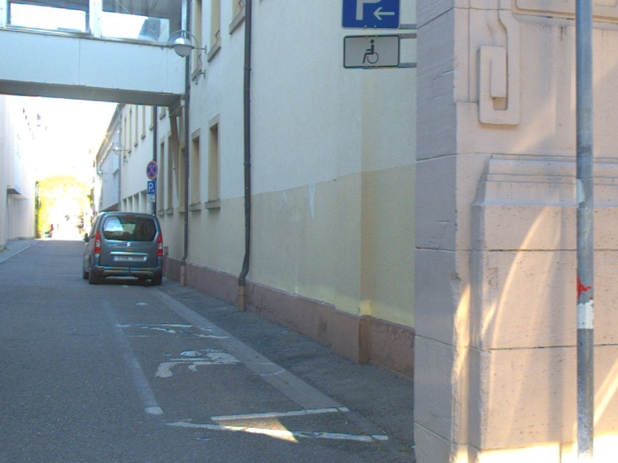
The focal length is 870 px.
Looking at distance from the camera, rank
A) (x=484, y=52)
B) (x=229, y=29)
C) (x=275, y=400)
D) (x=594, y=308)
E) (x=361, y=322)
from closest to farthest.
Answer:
(x=594, y=308) < (x=484, y=52) < (x=275, y=400) < (x=361, y=322) < (x=229, y=29)

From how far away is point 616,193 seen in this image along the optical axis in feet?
10.8

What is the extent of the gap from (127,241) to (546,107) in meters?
19.8

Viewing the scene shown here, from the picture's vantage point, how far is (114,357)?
8521mm

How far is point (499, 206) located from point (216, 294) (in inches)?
564

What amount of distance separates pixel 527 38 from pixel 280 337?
720cm

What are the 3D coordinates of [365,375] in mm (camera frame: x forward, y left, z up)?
(7339, -477, -1157)

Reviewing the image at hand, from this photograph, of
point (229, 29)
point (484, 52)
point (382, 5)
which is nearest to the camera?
point (484, 52)

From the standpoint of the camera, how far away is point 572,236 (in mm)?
3233

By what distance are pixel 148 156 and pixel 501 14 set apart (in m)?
30.9

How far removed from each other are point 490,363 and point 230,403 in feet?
11.8

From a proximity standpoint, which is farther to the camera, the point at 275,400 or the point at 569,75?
the point at 275,400

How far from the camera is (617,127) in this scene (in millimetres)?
3373

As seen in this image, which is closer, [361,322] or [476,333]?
[476,333]

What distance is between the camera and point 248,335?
35.5ft

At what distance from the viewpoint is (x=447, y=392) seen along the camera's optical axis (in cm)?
337

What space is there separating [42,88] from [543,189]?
20356 millimetres

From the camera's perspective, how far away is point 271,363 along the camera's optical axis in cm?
846

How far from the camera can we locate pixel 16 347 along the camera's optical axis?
925 cm

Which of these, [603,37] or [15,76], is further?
[15,76]

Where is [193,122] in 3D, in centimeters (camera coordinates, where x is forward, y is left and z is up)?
(2116, 275, 249)

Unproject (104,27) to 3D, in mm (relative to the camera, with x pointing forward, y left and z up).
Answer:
(21126, 4829, 4626)

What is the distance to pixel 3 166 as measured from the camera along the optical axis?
50342 mm
